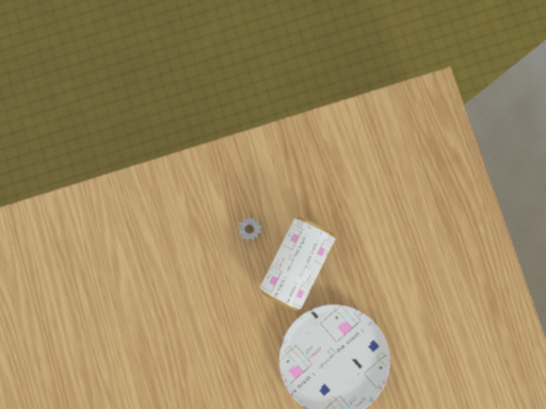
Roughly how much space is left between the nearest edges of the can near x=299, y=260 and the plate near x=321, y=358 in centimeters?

1.2

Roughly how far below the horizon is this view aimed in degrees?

85

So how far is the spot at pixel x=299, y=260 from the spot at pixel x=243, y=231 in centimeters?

10.6

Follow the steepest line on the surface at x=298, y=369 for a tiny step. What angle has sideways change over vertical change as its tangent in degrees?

90

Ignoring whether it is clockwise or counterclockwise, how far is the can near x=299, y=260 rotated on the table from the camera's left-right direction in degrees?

63

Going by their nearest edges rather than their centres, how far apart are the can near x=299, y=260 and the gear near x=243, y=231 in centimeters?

3.8

